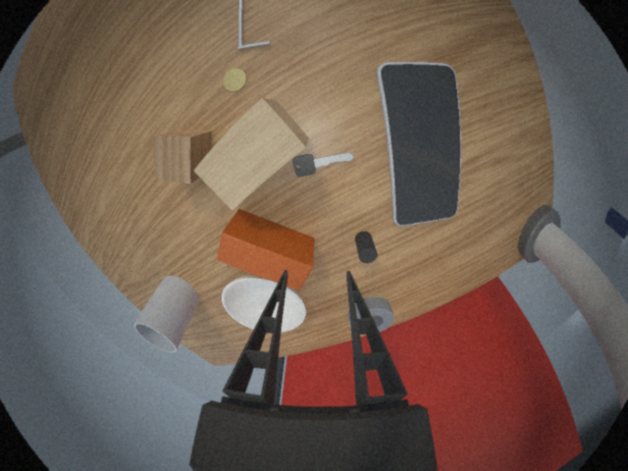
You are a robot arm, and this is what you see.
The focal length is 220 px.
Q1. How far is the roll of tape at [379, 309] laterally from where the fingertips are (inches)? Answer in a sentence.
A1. Laterally, the roll of tape at [379, 309] lies away from the gripper tips by 3.1 inches right.

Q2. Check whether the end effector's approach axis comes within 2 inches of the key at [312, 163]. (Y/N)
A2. N

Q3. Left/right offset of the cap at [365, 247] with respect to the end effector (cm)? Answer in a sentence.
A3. The horizontal offset in the image from the tool tip to the cap at [365, 247] is 4.3 centimeters right.

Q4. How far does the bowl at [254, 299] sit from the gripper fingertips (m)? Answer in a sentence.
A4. The bowl at [254, 299] sits 0.143 meters from the gripper's fingertips.

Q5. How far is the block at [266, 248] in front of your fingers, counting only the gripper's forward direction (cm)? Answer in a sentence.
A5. Depth-wise, along the approach, the block at [266, 248] lies in front of the fingers by 1.6 centimeters.

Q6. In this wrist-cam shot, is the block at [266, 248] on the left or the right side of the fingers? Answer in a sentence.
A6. Relative to the end effector, the block at [266, 248] falls on the left.

